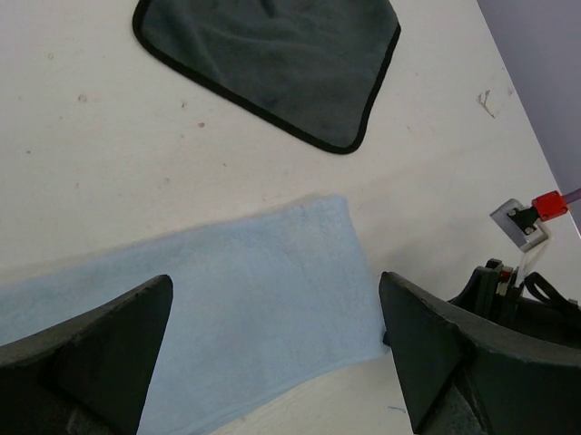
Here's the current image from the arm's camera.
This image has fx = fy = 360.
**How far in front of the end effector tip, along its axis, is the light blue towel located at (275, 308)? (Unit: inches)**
about 3.5 inches

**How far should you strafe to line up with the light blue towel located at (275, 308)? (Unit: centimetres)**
left by 1.2 centimetres

